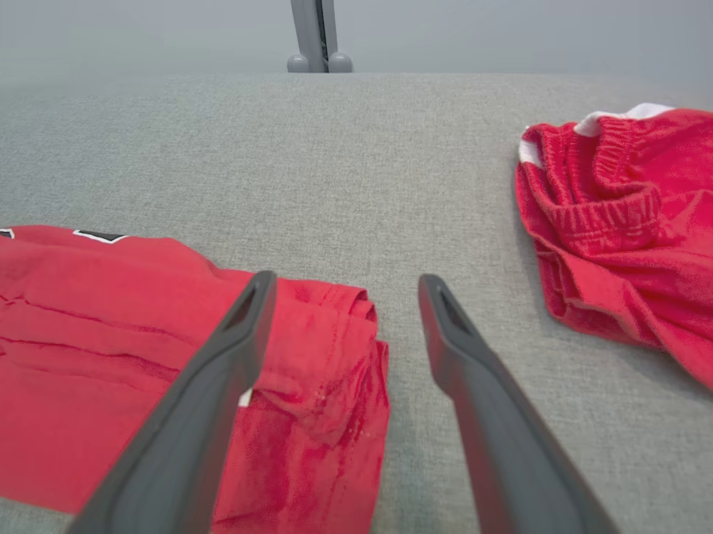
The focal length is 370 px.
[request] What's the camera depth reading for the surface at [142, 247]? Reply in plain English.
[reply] From the lens, the surface at [142, 247] is about 7.5 inches away.
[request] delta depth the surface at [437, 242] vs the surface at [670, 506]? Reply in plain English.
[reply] From the viewpoint, the surface at [437, 242] is farther than the surface at [670, 506] by approximately 2.7 inches.
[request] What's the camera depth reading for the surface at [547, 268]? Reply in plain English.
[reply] In camera coordinates, the surface at [547, 268] has a depth of 7.5 inches.
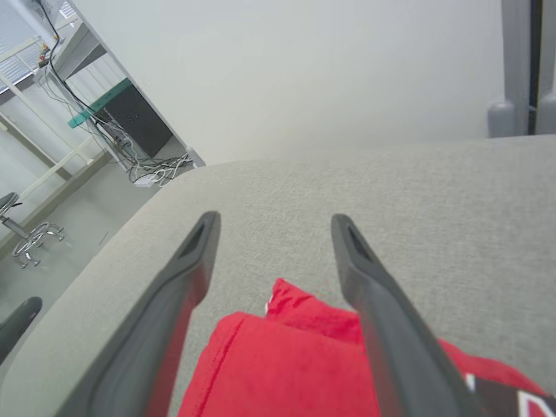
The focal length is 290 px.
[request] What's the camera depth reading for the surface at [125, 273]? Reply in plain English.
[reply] From the lens, the surface at [125, 273] is about 15.7 inches away.
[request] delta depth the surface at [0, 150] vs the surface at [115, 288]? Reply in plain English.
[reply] From the viewpoint, the surface at [0, 150] is farther than the surface at [115, 288] by approximately 83.4 inches.
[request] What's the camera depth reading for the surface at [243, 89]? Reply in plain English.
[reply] In camera coordinates, the surface at [243, 89] has a depth of 29.2 inches.
